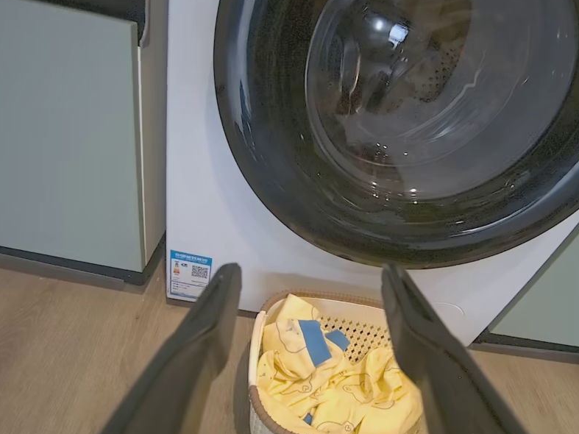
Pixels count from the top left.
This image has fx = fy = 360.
lens-to-point [29, 395] distance	536 mm.
point [325, 262] camera distance	586 mm.
depth to point [558, 23]	354 mm.
estimated depth of point [452, 25]	387 mm.
depth at point [193, 209]	542 mm.
Euclidean distance point [280, 345] to point [325, 262]	147 mm.
depth of point [398, 14]	388 mm.
